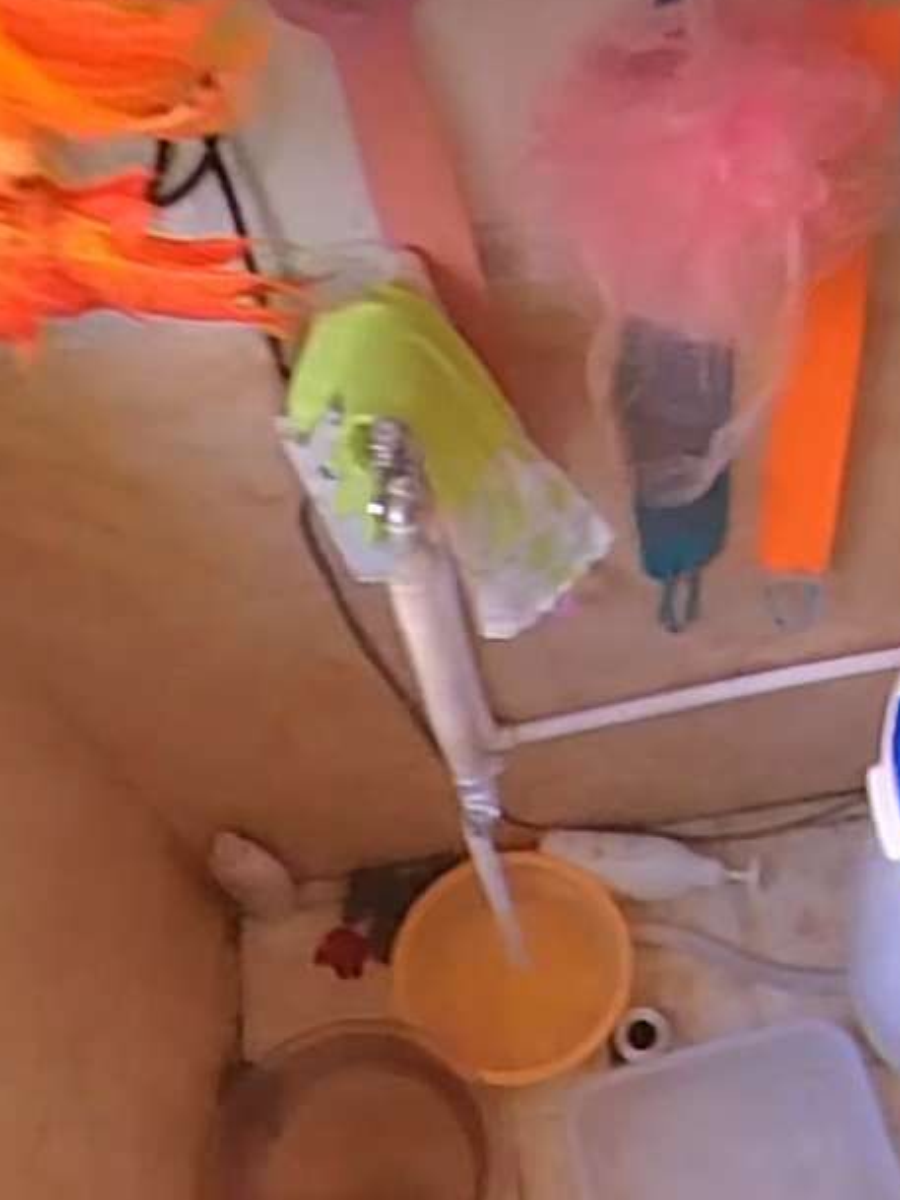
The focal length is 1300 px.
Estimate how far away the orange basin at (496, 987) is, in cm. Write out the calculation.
Opposite edges: (389, 967), (635, 967)
Physical size ≈ 26.5 cm
Size in the image = 635 - 389 = 246 px
Distance from the camera = focal length * physical size / size in the image = 1300 * 26.5 / 246 = 140.0 cm
